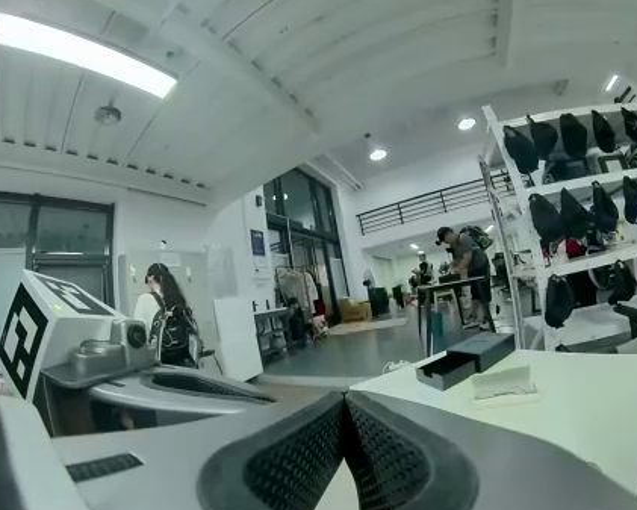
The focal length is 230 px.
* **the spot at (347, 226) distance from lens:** 6.1 meters.
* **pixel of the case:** (465, 351)
